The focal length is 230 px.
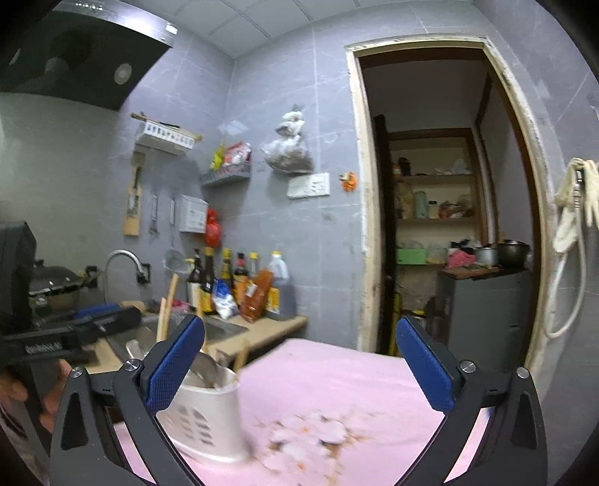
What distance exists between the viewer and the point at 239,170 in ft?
3.077

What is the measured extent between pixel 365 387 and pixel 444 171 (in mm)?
1966

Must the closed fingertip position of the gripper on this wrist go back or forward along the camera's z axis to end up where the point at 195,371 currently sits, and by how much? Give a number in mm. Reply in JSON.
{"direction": "forward", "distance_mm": 80}

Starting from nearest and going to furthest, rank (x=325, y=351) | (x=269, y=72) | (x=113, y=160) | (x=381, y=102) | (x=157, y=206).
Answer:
(x=325, y=351), (x=113, y=160), (x=157, y=206), (x=269, y=72), (x=381, y=102)

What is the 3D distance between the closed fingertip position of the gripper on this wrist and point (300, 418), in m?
0.268

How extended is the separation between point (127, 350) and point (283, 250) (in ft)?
2.202

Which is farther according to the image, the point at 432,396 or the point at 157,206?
the point at 157,206

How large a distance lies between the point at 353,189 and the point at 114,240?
0.915 m

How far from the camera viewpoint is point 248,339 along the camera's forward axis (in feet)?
2.036

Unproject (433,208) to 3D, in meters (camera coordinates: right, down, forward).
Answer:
(1.188, -0.361, 1.730)

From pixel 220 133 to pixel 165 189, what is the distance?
1.599 ft

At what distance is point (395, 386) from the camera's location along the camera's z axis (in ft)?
1.137

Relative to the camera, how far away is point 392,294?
1.434 metres

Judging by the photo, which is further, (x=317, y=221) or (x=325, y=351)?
(x=317, y=221)

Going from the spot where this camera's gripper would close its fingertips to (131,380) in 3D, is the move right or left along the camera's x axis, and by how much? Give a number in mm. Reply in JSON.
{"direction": "left", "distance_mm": 60}

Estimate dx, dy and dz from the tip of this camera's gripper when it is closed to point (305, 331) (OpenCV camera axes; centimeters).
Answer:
(3.1, 28.4, 73.4)

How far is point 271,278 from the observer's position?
0.818 meters

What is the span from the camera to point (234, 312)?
2.769 feet

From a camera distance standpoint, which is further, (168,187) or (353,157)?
(168,187)

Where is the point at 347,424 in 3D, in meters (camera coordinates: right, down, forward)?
(0.075, 0.257, 0.262)

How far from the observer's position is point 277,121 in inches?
37.22

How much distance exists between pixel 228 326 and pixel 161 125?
32.02 inches

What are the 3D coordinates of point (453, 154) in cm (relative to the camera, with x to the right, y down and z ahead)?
(143.2, -87.2, 162.5)

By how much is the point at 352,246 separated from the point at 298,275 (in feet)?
0.777

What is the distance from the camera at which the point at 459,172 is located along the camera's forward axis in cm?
155.0

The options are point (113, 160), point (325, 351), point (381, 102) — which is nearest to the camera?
point (325, 351)

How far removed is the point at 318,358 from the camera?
19.09 inches
